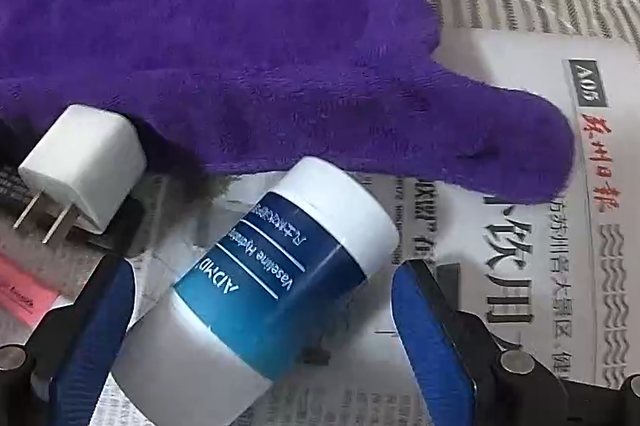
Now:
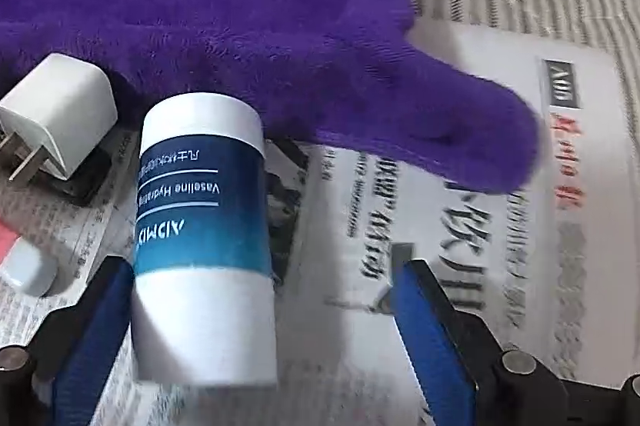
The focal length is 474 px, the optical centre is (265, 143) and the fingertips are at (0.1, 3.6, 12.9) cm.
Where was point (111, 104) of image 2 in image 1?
[138, 152]
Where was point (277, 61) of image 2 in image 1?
[307, 95]
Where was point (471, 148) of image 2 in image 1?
[506, 160]
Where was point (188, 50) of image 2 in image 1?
[215, 91]
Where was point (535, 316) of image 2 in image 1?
[582, 322]
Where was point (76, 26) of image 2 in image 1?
[91, 71]
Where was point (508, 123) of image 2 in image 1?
[541, 132]
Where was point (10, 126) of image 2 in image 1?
[37, 186]
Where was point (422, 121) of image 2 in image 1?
[457, 139]
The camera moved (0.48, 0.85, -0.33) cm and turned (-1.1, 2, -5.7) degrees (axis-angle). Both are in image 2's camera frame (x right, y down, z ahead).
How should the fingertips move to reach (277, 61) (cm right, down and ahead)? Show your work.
In image 1: (307, 95)
Lens distortion: small
With the camera's turn undone = (307, 95) rotated by (1.1, -2, 5.7) degrees = (295, 90)
Parallax in y = 90 - 61 = 29 px
Pixels from centre = 90 - 143 = -53 px
Depth = (focal length * move down - pixels from centre * move ahead) / parallax = (474 * 0.85 - (-53) * (-0.33)) / 29 = (402.9 - 17.49) / 29 = 385.41 / 29 = 13.3 cm
Right of the camera = (x - centre x) * depth / focal length = (277 - 265) * 13.3 / 474 = 0.3 cm
Down from the camera = (y - centre y) * depth / focal length = (61 - 143) * 13.3 / 474 = -2.3 cm
Offset = (right, down, depth) - fingertips = (0.3, -2.3, 13.3) - (0.1, 3.6, 12.9) = (0.2, -5.9, 0.4) cm
Between the fingers? no
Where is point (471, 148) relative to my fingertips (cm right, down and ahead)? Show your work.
In image 1: (506, 160)
Lens distortion: too large to triangulate
Depth ≈ 13.2 cm
Right of the camera ≈ 6.1 cm
Down from the camera ≈ 0.1 cm
Offset = (right, down, depth) - fingertips = (6.1, 0.1, 13.2) - (0.1, 3.6, 12.9) = (6.0, -3.5, 0.3) cm
Between the fingers? no
